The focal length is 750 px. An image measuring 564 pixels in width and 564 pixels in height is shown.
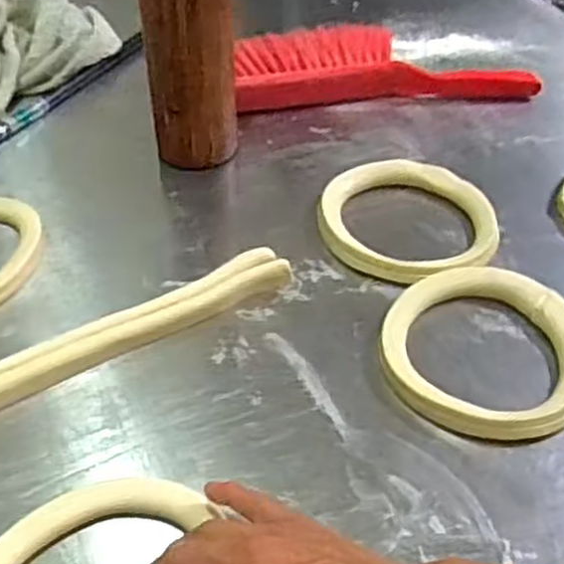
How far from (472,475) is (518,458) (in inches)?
1.39

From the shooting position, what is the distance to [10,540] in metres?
0.423

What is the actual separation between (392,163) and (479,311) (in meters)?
0.193

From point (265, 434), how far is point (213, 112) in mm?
338

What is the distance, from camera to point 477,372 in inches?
21.77

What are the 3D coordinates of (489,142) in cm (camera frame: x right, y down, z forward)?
(21.6, -14.3, 78.6)

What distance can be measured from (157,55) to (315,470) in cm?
40.1

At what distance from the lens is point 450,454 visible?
496mm

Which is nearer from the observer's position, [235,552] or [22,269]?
[235,552]

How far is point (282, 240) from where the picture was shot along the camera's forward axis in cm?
69.3

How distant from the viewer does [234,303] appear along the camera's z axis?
0.605m

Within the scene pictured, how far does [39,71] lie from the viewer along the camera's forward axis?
851mm

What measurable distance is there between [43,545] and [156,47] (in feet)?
1.438

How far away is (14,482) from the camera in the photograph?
0.475 metres

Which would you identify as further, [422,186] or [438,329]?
[422,186]

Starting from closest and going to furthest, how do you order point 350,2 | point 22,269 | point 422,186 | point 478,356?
point 478,356 < point 22,269 < point 422,186 < point 350,2

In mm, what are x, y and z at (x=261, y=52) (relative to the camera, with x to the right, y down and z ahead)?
(-23, -250, 840)

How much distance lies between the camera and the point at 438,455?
1.626ft

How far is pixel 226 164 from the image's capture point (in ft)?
2.550

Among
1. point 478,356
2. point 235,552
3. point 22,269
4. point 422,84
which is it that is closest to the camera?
point 235,552

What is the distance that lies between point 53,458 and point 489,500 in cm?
28.7

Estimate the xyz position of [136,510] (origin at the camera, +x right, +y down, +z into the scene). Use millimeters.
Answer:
(-89, 140, 446)

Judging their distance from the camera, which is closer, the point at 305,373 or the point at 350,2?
the point at 305,373
